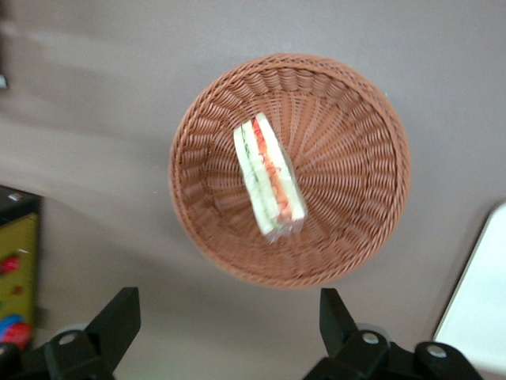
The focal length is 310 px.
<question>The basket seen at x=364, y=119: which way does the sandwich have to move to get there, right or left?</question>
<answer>right</answer>
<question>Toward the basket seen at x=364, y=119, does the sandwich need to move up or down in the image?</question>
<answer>up</answer>
